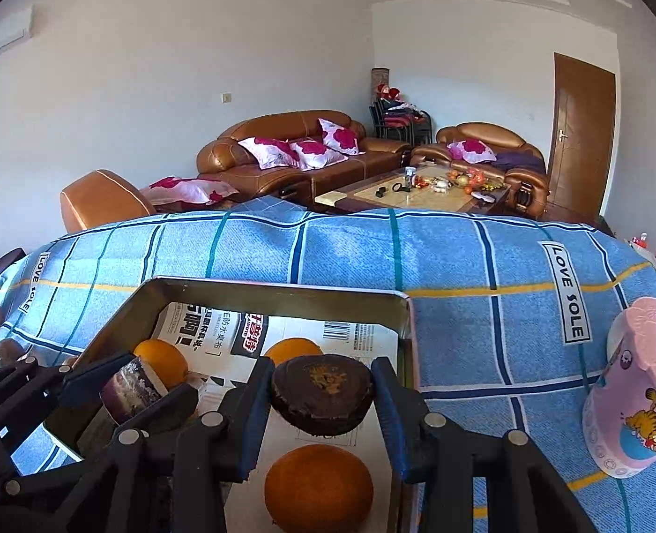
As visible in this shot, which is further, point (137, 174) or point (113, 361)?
point (137, 174)

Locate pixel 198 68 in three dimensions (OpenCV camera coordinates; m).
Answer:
(-1.104, -1.765, 1.896)

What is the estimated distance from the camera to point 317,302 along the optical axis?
0.625 feet

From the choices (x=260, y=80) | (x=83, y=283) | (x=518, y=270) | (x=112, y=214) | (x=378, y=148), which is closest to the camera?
(x=518, y=270)

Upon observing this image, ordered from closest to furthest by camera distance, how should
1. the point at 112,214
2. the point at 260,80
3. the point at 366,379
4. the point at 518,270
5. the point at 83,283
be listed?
the point at 366,379 < the point at 518,270 < the point at 83,283 < the point at 112,214 < the point at 260,80

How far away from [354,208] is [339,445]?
1.24m

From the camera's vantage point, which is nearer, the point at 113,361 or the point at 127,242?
the point at 113,361

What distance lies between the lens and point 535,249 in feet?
0.67

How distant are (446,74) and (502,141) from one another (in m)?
1.27

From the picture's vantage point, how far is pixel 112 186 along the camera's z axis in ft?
2.94

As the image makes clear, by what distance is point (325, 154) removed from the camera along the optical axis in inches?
92.55

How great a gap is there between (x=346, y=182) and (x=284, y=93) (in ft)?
4.48

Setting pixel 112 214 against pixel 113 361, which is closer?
pixel 113 361

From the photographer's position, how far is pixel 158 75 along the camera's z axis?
5.420ft

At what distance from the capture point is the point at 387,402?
0.09m

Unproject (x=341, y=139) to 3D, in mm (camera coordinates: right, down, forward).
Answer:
(146, -1298, 2750)

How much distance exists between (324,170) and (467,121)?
98.53 inches

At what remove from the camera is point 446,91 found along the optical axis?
3199mm

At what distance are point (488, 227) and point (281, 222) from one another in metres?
0.19

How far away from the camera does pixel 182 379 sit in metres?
0.16

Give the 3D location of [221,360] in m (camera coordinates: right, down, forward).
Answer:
(-0.076, 0.066, 0.187)

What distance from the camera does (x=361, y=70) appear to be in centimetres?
343.4

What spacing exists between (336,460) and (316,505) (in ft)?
0.07
